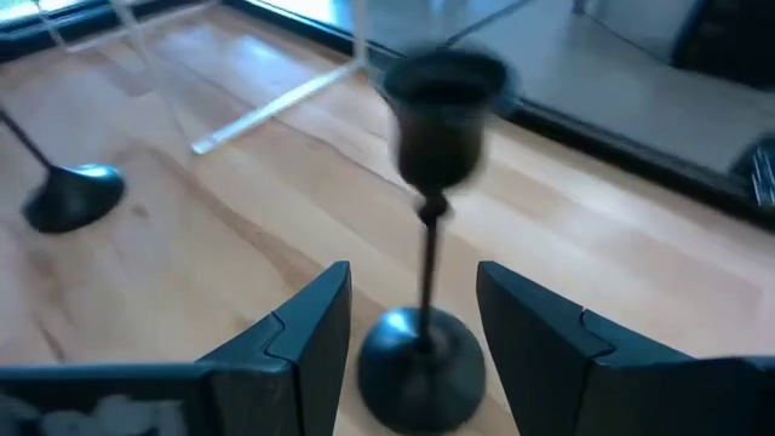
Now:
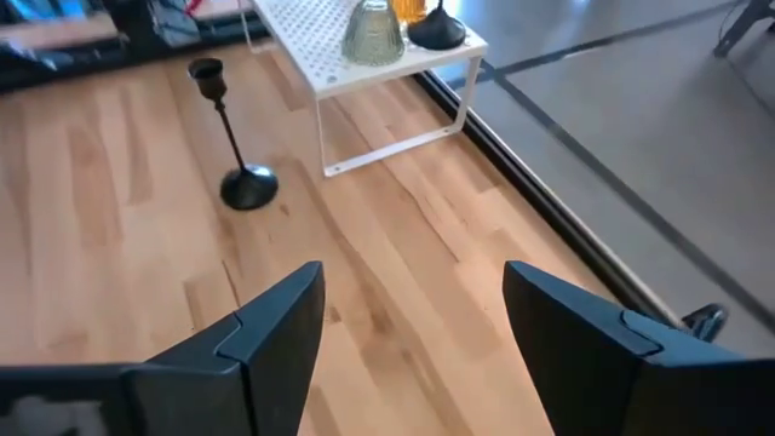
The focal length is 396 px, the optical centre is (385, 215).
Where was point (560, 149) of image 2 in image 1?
hidden
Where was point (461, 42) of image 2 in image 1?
out of view
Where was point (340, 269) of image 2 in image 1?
[251, 261]
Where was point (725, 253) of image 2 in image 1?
hidden
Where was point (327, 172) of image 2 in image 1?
[198, 148]
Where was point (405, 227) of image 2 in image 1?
[328, 180]
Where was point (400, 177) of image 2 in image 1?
[304, 127]
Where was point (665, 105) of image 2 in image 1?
[552, 62]
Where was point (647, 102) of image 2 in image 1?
[536, 63]
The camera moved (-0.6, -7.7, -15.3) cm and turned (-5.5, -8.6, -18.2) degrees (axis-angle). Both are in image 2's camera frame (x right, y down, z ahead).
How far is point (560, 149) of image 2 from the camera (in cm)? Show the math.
Same point in image 1: hidden, so can't triangulate
Estimated depth ≈ 179.5 cm
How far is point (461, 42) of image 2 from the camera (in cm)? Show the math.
Same point in image 1: out of view, so can't triangulate
Estimated depth ≈ 45.4 cm
